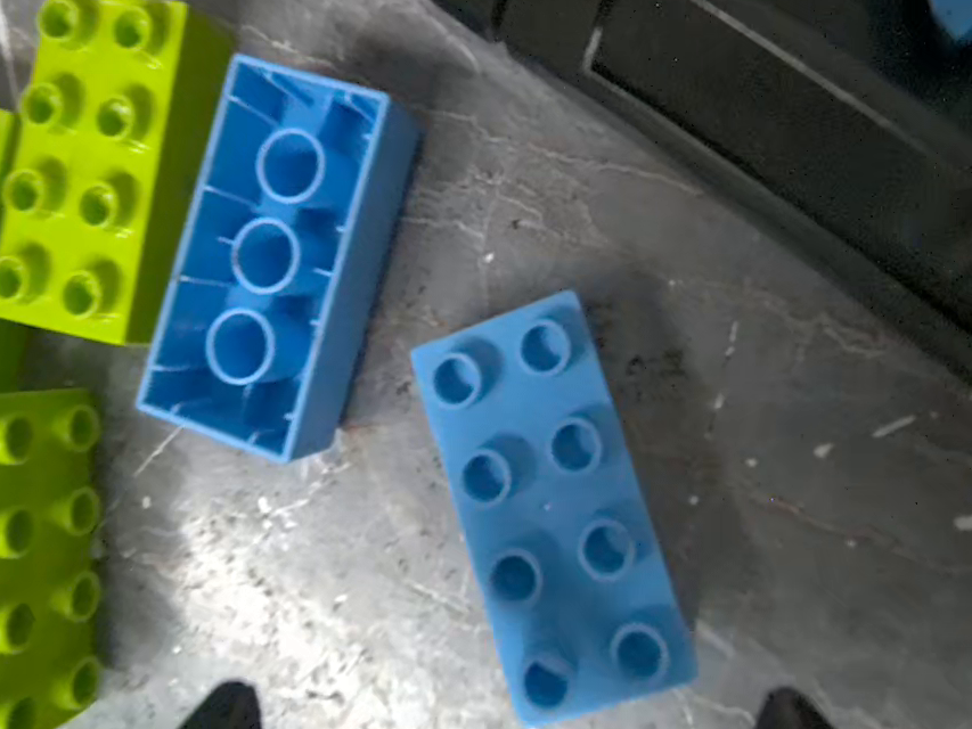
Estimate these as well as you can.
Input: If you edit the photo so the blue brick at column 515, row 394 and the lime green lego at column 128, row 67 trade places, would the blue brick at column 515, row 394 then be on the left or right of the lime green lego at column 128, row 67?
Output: Left
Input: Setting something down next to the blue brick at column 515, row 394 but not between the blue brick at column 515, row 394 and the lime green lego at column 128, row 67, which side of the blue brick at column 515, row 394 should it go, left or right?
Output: Right
